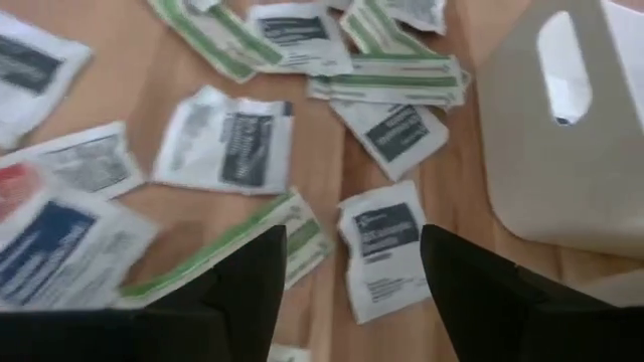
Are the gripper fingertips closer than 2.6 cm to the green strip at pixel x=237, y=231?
no

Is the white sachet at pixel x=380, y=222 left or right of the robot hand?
right

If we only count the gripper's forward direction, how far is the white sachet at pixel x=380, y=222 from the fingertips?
4.2 cm

